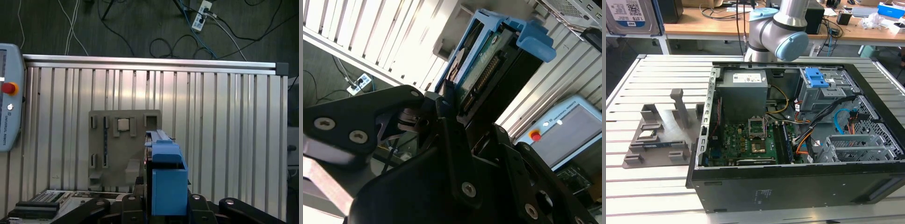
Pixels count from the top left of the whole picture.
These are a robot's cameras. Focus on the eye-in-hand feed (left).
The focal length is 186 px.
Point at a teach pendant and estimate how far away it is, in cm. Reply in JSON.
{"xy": [10, 102], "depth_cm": 50.0}
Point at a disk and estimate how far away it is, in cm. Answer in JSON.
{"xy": [166, 179], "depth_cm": 10.9}
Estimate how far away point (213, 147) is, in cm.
54.4
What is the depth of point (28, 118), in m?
0.539
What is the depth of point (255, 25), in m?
1.417
